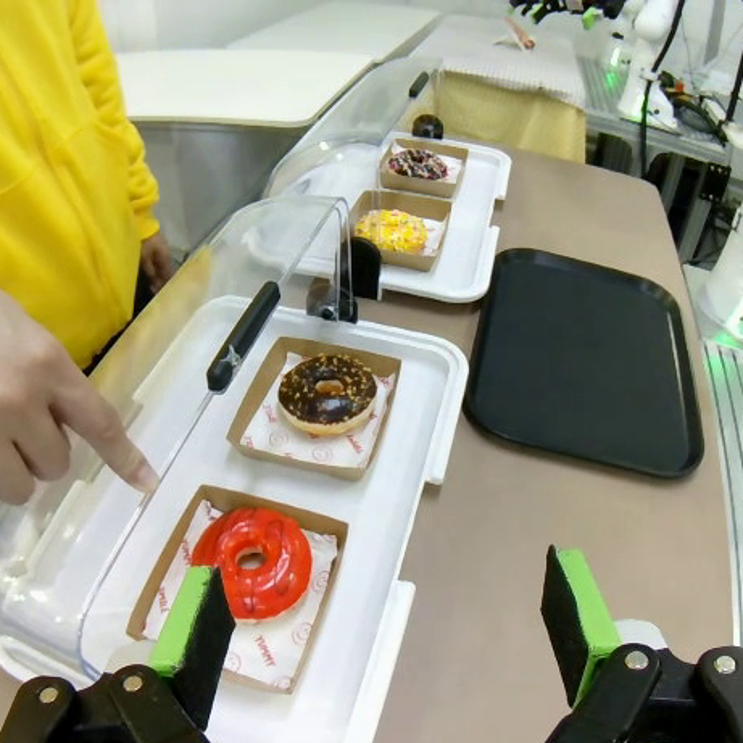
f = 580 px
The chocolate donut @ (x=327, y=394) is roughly 3.7 inches across.
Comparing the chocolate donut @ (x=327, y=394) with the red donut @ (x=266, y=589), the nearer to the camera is the red donut.
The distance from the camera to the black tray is 24.5 inches.
